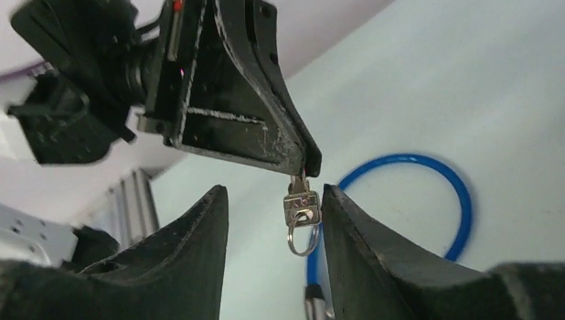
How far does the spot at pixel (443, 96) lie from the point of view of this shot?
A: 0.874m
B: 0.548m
B

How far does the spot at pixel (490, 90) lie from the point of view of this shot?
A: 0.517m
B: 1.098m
A

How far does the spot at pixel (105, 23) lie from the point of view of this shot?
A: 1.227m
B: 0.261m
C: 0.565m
B

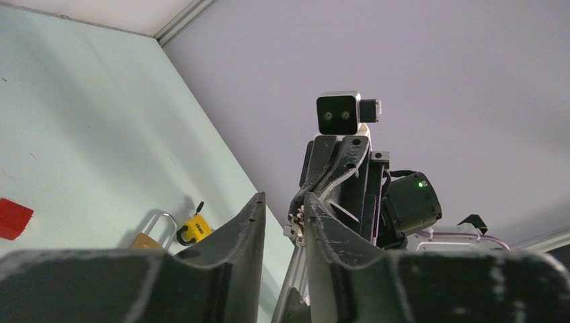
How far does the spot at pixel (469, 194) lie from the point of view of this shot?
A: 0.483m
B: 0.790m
B

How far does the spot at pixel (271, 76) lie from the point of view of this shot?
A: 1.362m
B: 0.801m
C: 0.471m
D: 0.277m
B

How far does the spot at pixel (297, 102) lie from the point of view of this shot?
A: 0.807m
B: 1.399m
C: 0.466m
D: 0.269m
A

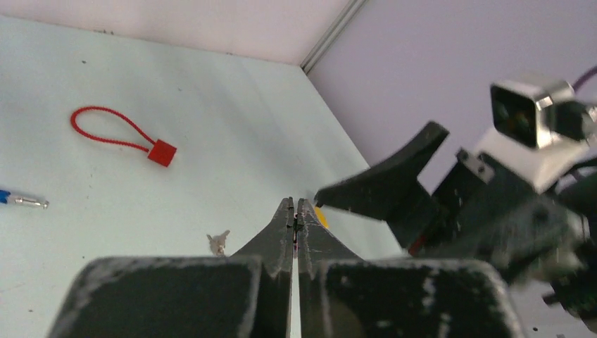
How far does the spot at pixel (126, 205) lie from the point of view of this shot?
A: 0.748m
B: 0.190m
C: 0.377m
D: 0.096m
C

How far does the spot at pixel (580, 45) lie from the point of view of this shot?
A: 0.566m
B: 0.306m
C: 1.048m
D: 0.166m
A

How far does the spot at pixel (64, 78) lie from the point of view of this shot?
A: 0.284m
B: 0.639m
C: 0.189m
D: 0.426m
D

